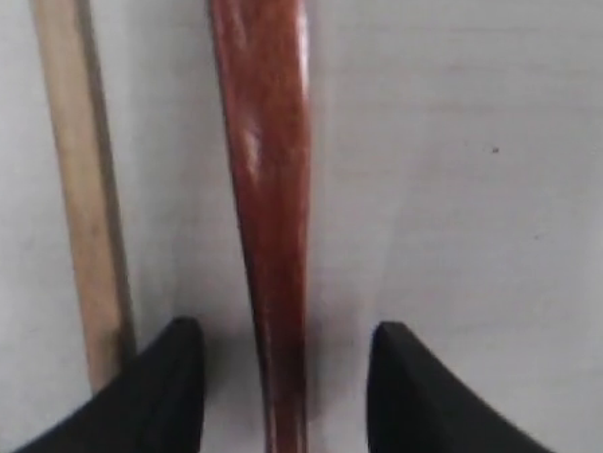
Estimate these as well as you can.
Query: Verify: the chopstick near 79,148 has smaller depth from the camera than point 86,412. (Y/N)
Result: N
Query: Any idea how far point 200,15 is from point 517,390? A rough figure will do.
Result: approx. 9 centimetres
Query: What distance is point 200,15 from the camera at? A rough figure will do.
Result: approx. 10 centimetres
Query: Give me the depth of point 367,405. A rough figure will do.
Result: approx. 12 centimetres
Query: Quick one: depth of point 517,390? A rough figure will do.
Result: approx. 13 centimetres
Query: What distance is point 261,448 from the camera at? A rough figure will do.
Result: approx. 13 centimetres
